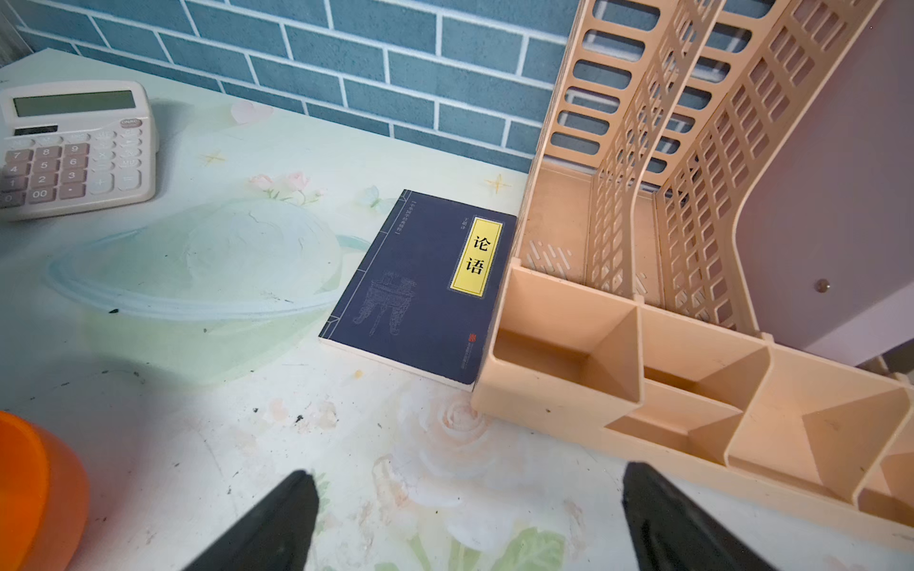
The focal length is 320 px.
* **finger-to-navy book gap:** 19.7 cm
